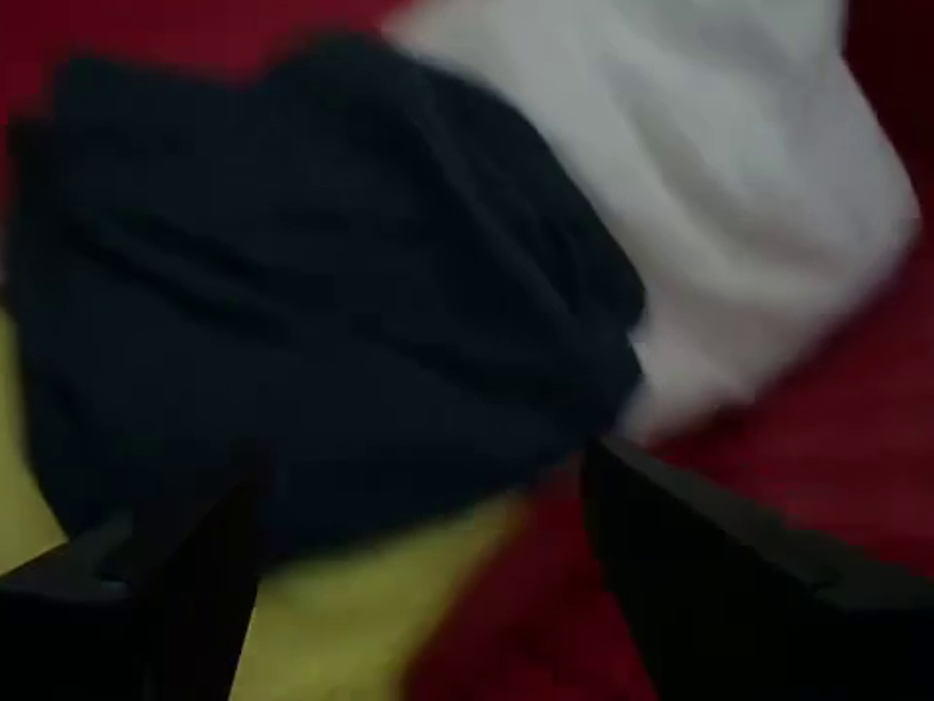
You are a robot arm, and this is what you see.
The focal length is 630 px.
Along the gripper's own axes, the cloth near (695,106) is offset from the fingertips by 10.9 centimeters to the right, 6.4 centimeters up and 16.4 centimeters forward.
